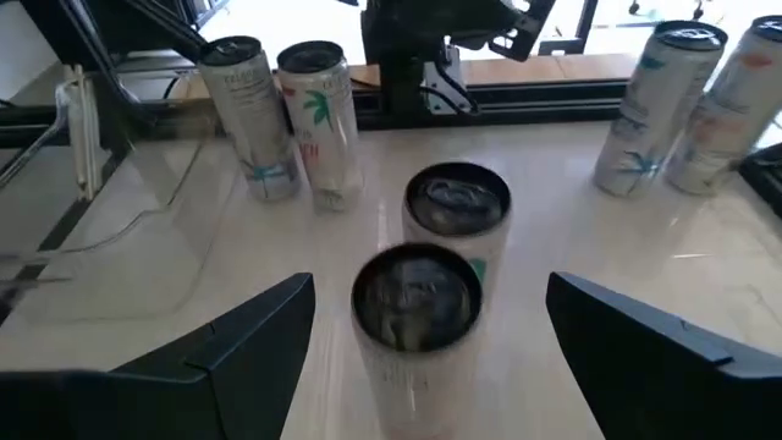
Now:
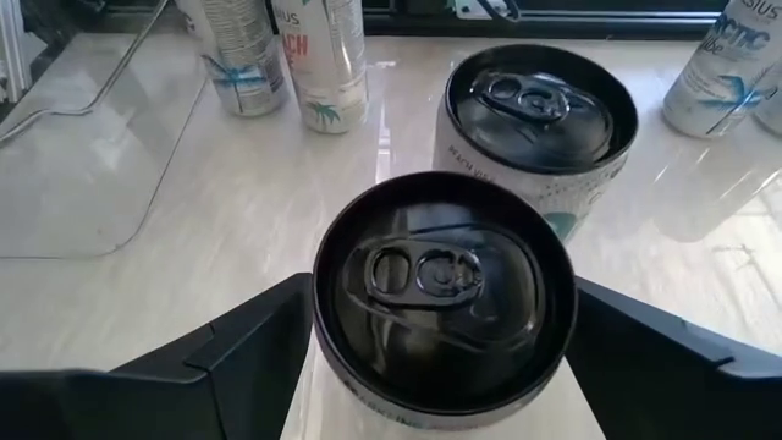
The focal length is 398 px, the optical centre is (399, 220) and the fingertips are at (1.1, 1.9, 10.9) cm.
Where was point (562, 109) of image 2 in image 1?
[470, 200]
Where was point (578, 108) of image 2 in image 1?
[480, 199]
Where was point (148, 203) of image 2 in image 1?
[198, 272]
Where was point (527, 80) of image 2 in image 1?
[452, 183]
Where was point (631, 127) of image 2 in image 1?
[507, 207]
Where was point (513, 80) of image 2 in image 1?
[444, 183]
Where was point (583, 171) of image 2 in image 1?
[484, 234]
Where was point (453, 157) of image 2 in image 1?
[412, 231]
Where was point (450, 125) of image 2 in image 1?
[407, 212]
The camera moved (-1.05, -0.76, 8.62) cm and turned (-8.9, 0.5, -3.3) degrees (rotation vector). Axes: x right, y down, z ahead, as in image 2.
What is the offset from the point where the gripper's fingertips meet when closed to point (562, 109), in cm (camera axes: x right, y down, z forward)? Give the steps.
Match in image 1: (470, 200)
Lens distortion: small
Corrected for the turn = (470, 200) rotated by (8.9, -0.5, 3.3) degrees = (471, 141)
Disparity in x = 471 - 562 = -91 px
Pixels from centre = 471 - 399 = 72 px
Depth = (focal length * move right - pixels from centre * move ahead) / disparity = (398 * (-1.05) - 72 * 8.62) / (-91) = (-417.9 - 620.64) / (-91) = -1038.54 / (-91) = 11.4 cm
Right of the camera = (x - centre x) * depth / focal length = (562 - 399) * 11.4 / 398 = 4.7 cm
Down from the camera = (y - centre y) * depth / focal length = (109 - 220) * 11.4 / 398 = -3.2 cm
From the fingertips = (right, down, depth) - fingertips = (4.7, -3.2, 11.4) - (1.1, 1.9, 10.9) = (3.6, -5.1, 0.5) cm
Between the fingers? no
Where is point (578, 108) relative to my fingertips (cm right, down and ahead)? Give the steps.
Match in image 1: (480, 199)
Lens distortion: small
Corrected for the turn = (480, 199) rotated by (8.9, -0.5, 3.3) degrees = (481, 141)
Disparity in x = 481 - 578 = -97 px
Pixels from centre = 481 - 399 = 82 px
Depth = (focal length * move right - pixels from centre * move ahead) / disparity = (398 * (-1.05) - 82 * 8.62) / (-97) = (-417.9 - 706.84) / (-97) = -1124.74 / (-97) = 11.6 cm
Right of the camera = (x - centre x) * depth / focal length = (578 - 399) * 11.6 / 398 = 5.2 cm
Down from the camera = (y - centre y) * depth / focal length = (108 - 220) * 11.6 / 398 = -3.3 cm
From the fingertips = (right, down, depth) - fingertips = (5.2, -3.3, 11.6) - (1.1, 1.9, 10.9) = (4.1, -5.2, 0.7) cm
Between the fingers? no
